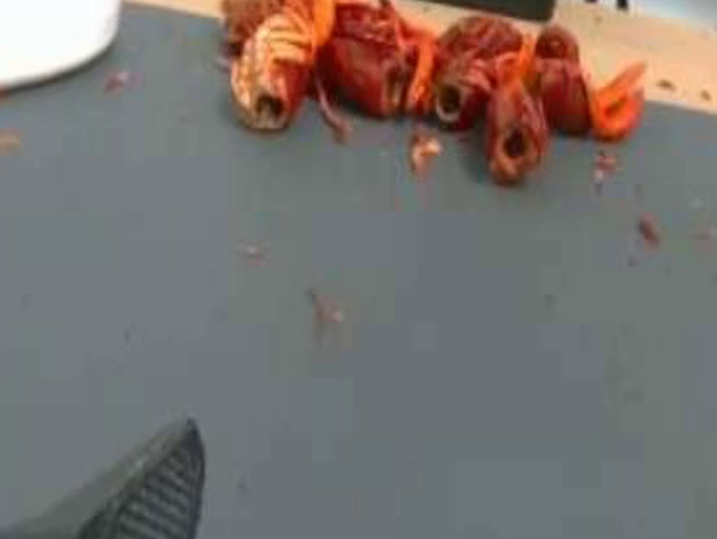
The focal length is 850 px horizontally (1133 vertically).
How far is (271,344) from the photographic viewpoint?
0.260 meters

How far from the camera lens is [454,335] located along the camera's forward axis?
277 mm

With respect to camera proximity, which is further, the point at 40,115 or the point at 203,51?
the point at 203,51

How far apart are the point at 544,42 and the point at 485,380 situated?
0.279 meters

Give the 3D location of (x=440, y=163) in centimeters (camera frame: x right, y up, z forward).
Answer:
(4.0, 3.6, 39.2)

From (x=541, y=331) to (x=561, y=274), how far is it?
41 mm

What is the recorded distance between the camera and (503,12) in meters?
0.656

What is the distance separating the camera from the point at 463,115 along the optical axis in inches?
16.72

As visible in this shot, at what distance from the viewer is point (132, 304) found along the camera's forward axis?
0.879ft

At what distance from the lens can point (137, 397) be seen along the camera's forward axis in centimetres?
23.4

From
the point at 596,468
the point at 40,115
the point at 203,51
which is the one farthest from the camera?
the point at 203,51

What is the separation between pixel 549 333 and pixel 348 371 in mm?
76

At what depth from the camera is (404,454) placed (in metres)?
0.227

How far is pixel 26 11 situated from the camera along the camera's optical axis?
1.212ft

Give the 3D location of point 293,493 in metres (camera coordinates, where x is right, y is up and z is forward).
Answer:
(-0.015, -0.042, 0.211)

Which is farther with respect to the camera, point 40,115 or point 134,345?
point 40,115

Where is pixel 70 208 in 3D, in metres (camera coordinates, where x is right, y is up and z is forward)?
(-0.097, 0.015, 0.310)

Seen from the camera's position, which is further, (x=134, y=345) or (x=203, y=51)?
(x=203, y=51)

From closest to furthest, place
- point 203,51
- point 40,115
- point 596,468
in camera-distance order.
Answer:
point 596,468 → point 40,115 → point 203,51

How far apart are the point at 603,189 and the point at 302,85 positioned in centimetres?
14.6

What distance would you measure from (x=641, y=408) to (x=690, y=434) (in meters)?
0.016

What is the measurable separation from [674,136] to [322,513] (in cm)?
35.5

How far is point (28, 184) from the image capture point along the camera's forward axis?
31.9cm
